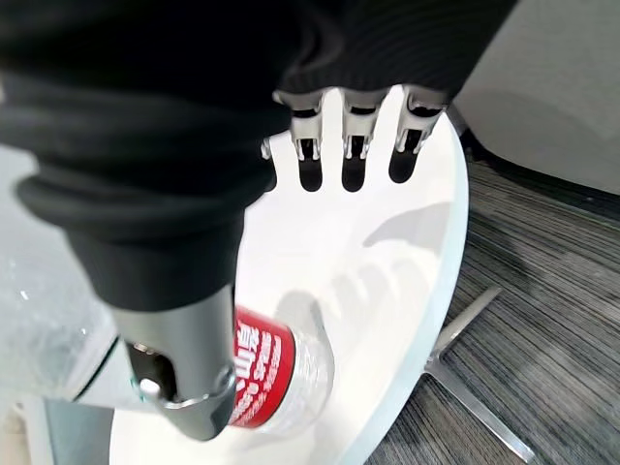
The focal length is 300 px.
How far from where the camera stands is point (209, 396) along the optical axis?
8.2 cm

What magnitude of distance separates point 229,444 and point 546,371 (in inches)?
23.20

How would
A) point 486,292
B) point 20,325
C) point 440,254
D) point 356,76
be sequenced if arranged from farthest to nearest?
point 486,292, point 440,254, point 20,325, point 356,76

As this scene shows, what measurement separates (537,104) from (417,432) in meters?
0.613

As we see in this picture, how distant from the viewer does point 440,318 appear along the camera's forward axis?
0.594 feet

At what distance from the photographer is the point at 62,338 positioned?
4.37 inches

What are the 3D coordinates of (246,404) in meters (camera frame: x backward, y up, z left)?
(-0.150, -0.078, 0.025)

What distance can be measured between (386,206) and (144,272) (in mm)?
198

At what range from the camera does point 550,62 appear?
0.353 metres

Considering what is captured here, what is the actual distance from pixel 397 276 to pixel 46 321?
0.173 meters

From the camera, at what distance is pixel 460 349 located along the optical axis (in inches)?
25.41

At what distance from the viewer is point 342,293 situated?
0.215 meters

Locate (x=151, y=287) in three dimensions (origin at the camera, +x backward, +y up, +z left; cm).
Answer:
(-6.1, -0.8, 2.9)

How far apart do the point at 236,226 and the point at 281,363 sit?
0.117 metres

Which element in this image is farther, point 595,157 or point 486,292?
point 486,292

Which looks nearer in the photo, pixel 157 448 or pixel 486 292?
pixel 157 448

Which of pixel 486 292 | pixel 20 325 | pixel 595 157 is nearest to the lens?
pixel 20 325

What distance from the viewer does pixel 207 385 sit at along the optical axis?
0.263 feet

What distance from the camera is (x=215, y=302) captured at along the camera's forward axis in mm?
71

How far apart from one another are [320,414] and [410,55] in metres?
0.180

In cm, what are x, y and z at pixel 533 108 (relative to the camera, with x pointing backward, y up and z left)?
(-43.2, 19.2, -33.2)

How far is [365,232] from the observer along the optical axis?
0.231 m

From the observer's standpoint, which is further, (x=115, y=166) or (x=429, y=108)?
(x=429, y=108)
